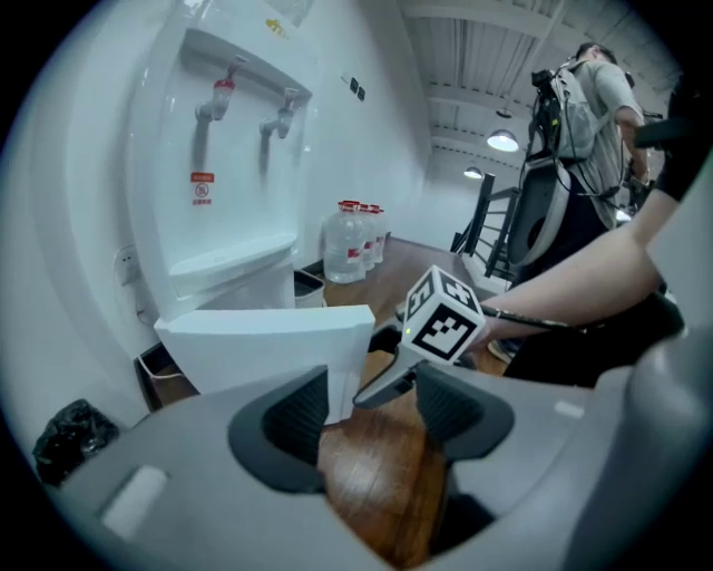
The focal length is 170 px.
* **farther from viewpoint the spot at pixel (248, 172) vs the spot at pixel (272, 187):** spot at pixel (272, 187)
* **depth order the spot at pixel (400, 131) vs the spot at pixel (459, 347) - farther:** spot at pixel (400, 131)
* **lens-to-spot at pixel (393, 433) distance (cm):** 36
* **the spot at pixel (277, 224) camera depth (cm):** 29
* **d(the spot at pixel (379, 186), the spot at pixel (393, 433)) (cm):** 189
